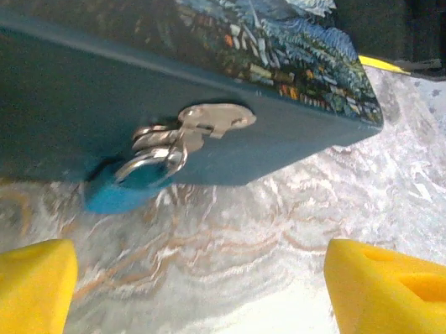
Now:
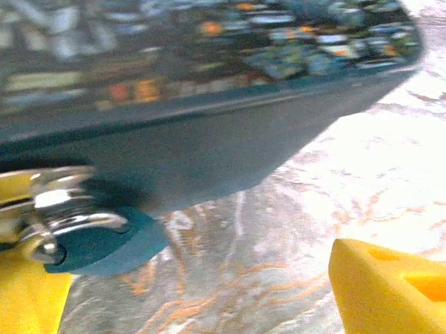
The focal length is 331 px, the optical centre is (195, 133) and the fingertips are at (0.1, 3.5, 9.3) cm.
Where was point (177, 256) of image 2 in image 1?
[173, 203]
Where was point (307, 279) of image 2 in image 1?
[251, 243]
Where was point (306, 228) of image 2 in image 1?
[254, 210]
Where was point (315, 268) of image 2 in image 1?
[256, 237]
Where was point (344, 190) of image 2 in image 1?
[280, 193]
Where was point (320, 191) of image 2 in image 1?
[266, 189]
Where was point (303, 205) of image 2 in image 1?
[255, 195]
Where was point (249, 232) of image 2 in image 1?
[220, 201]
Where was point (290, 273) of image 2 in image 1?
[241, 236]
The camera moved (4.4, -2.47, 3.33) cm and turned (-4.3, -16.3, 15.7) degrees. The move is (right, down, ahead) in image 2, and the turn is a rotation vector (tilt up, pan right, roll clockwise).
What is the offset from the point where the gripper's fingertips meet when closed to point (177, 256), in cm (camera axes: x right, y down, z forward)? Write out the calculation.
Match in image 1: (173, 203)
Lens distortion: small
Without the rotation = (173, 203) rotated by (4.3, 16.3, -15.7) degrees = (284, 170)
Disparity in x = 284 - 177 = 107 px
Pixels from centre = 284 - 195 = 89 px
Depth = (focal length · move right - pixels from centre · move ahead) / disparity = (331 · 4.4 - 89 · 3.33) / 107 = (1456.4 - 296.37) / 107 = 1160.03 / 107 = 10.8 cm
Right of the camera = (x - centre x) · depth / focal length = (177 - 195) · 10.8 / 331 = -0.6 cm
Down from the camera = (y - centre y) · depth / focal length = (256 - 133) · 10.8 / 331 = 4.0 cm
Offset = (right, down, depth) - fingertips = (-0.6, 4.0, 10.8) - (0.1, 3.5, 9.3) = (-0.7, 0.5, 1.5) cm
Is that point where the fingertips would close? maybe
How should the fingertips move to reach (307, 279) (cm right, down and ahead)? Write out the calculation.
Match in image 1: (251, 243)
Lens distortion: small
Without the rotation = (251, 243) rotated by (4.3, 16.3, -15.7) degrees = (380, 192)
Disparity in y = 192 - 279 = -87 px
Pixels from centre = 192 - 133 = 59 px
Depth = (focal length · move down - pixels from centre · move ahead) / disparity = (331 · (-2.47) - 59 · 3.33) / (-87) = (-817.57 - 196.47) / (-87) = -1014.04 / (-87) = 11.7 cm
Right of the camera = (x - centre x) · depth / focal length = (307 - 195) · 11.7 / 331 = 4.0 cm
Down from the camera = (y - centre y) · depth / focal length = (279 - 133) · 11.7 / 331 = 5.2 cm
Offset = (right, down, depth) - fingertips = (4.0, 5.2, 11.7) - (0.1, 3.5, 9.3) = (3.9, 1.7, 2.4) cm
Is that point where the fingertips would close? no
